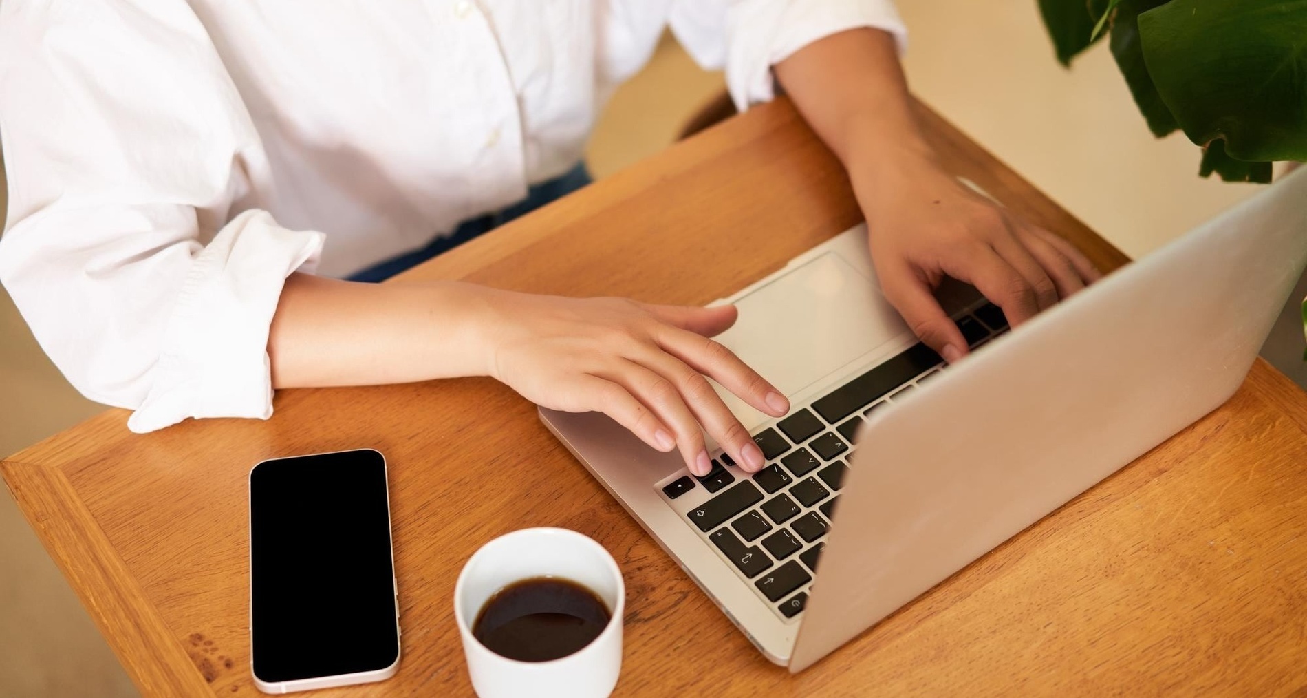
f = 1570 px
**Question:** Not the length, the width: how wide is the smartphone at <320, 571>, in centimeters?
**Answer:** 7.8 centimeters

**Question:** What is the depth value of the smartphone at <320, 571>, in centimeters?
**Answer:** That's 85.7 centimeters.

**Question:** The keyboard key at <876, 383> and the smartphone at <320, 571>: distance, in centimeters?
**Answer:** approx 34.0 centimeters

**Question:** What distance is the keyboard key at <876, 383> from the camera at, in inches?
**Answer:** Roughly 37.0 inches.

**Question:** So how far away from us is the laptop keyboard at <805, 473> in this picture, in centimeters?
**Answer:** The laptop keyboard at <805, 473> sits about 88.9 centimeters away.

